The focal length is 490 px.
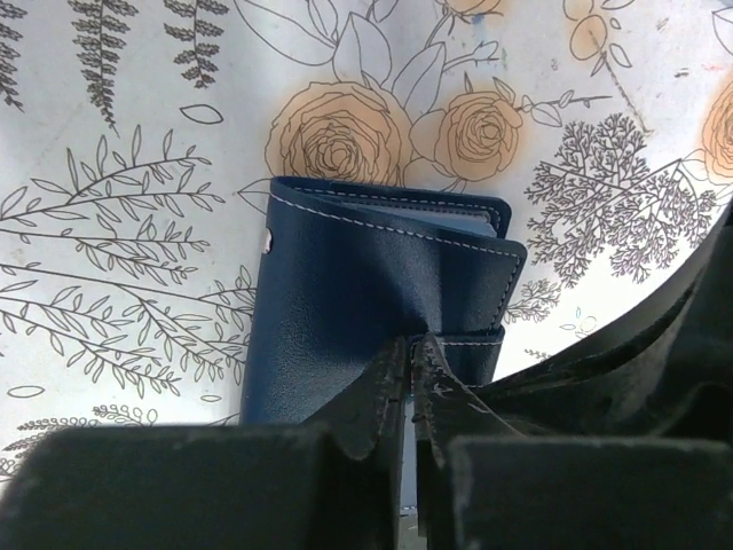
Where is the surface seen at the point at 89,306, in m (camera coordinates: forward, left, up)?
(0.136, 0.073, -0.008)

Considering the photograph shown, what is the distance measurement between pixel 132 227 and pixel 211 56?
0.047 m

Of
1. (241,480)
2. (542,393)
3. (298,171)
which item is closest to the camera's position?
(241,480)

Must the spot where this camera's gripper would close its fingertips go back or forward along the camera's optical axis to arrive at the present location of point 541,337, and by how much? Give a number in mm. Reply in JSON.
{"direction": "forward", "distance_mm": 32}

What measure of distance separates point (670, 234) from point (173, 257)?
171 millimetres

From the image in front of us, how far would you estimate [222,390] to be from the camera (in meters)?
0.156

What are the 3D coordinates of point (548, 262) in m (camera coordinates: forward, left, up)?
(0.167, -0.064, 0.004)

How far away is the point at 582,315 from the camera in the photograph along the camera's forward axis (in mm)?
182

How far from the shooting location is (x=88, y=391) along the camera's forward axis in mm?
146

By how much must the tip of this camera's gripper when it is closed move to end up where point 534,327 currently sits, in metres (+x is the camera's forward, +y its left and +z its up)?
(0.029, -0.050, 0.001)

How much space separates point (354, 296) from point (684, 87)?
5.03 inches

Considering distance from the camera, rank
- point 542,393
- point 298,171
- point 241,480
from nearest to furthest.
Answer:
point 241,480
point 542,393
point 298,171

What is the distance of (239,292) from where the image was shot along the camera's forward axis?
0.474ft

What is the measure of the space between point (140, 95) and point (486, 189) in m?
0.096

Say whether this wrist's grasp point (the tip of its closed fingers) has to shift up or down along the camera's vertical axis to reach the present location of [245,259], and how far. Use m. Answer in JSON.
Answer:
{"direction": "up", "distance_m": 0.025}

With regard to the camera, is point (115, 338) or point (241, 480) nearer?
point (241, 480)

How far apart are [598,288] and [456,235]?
75 mm

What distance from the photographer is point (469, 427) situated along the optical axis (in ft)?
0.258

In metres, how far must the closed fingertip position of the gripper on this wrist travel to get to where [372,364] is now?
0.037

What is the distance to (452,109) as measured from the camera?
0.137m

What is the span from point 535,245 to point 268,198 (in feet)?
0.293

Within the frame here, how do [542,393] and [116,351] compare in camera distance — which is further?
[116,351]

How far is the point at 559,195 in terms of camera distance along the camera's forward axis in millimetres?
157

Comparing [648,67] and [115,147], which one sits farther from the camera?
[648,67]

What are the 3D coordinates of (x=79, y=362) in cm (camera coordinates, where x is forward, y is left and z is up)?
(14.2, 7.8, -2.4)

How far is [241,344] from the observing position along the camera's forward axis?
0.497 feet

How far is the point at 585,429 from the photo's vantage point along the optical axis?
0.095m
